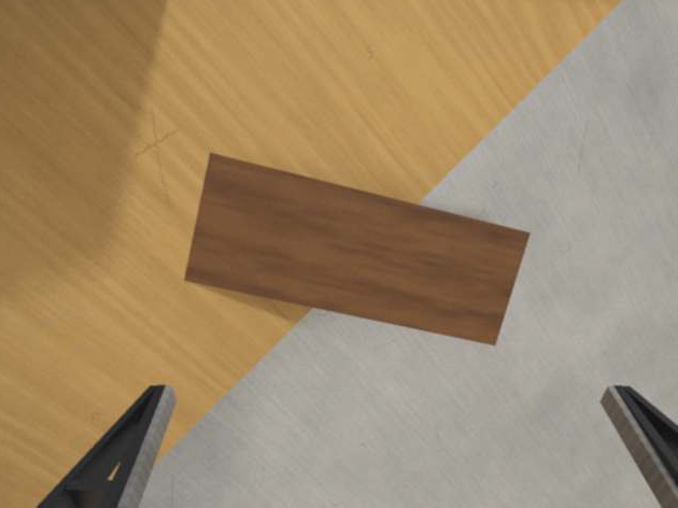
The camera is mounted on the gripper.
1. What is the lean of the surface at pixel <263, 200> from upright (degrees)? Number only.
82
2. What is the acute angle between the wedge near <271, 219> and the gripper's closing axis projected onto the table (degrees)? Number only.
15
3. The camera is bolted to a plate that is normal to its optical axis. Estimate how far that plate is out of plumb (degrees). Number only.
71
